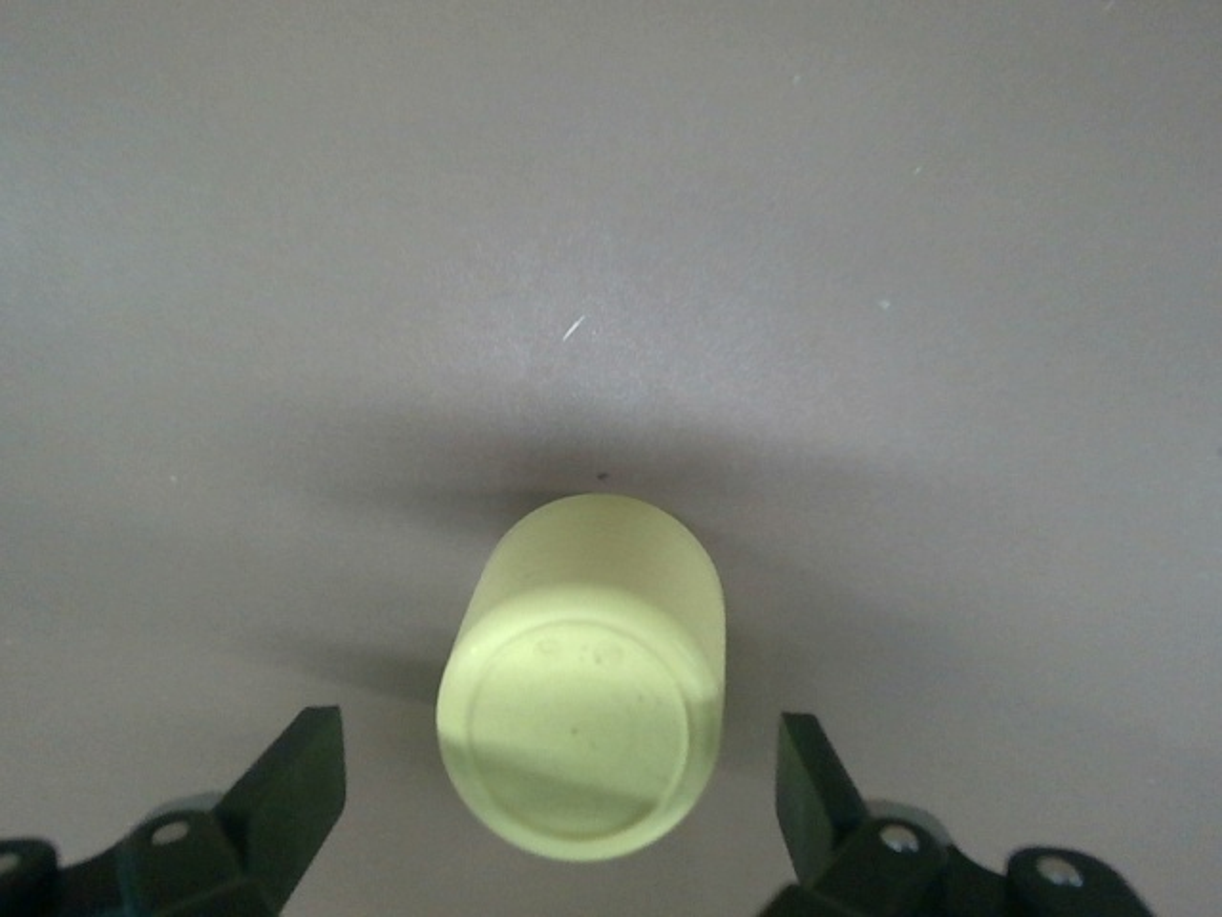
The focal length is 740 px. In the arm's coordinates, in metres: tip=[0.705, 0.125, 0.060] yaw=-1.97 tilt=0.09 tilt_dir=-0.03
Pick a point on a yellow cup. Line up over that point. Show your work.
Yellow cup: at (583, 682)
Where the gripper would land: (567, 730)
Error right in the picture ≈ 0.006 m
Error up in the picture ≈ 0.019 m
Picture right, in the arm's axes = (cos(yaw), sin(yaw)) = (cos(-1.97), sin(-1.97)) = (-0.389, -0.921)
Picture up, in the arm's axes = (-sin(yaw), cos(yaw)) = (0.921, -0.389)
Move = error right × picture right + error up × picture up = 0.006 × (-0.389, -0.921) + 0.019 × (0.921, -0.389) = (0.015, -0.013) m
Goal = tip + move = (0.705, 0.125) + (0.015, -0.013) = (0.720, 0.112) m
Length of the move = √(0.015² + (-0.013)²) = 0.01985 m
Lined up before moving (within 0.02 m)? 0.01985 < 0.02, so yes
